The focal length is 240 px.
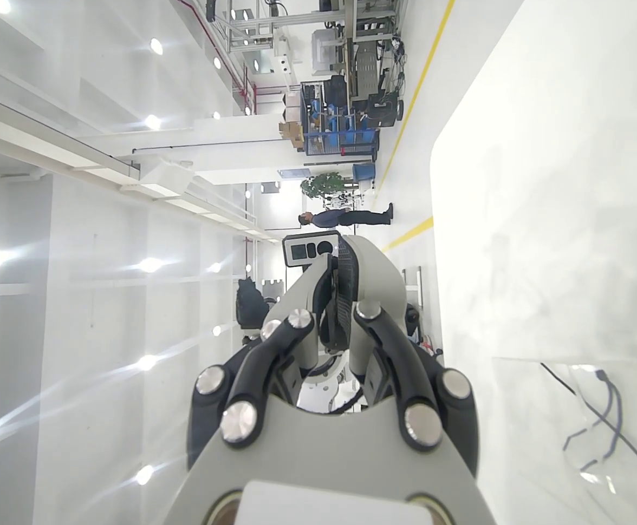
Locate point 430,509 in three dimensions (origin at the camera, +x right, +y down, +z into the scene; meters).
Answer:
(0.023, 0.049, 0.049)

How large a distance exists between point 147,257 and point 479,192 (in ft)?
18.292

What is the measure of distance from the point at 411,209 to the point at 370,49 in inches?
96.99

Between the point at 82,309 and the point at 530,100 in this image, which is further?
the point at 82,309

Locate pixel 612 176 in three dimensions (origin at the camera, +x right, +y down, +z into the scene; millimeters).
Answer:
(200, -59, 148)

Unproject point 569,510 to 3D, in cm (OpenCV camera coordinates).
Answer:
(20.4, 20.2, 18.9)

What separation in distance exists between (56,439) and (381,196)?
5.991 m

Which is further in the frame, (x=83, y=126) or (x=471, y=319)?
(x=83, y=126)

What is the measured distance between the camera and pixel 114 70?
3.838 meters

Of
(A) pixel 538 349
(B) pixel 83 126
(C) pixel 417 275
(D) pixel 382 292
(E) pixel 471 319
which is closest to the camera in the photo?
(D) pixel 382 292

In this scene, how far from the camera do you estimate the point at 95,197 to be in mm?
4243

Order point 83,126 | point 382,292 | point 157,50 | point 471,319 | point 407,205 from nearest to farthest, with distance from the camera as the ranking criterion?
point 382,292 < point 471,319 < point 407,205 < point 83,126 < point 157,50

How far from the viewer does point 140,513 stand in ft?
13.657

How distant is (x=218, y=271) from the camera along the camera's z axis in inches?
247.85

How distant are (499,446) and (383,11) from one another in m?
4.527

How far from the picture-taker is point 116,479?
3894 millimetres

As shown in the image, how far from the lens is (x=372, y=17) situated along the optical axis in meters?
3.063

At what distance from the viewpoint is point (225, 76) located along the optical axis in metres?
5.634

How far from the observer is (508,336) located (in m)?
0.258

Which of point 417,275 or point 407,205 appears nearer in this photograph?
point 417,275

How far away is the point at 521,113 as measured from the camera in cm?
22.9

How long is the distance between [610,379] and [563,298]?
60 millimetres

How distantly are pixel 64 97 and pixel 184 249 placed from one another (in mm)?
2939
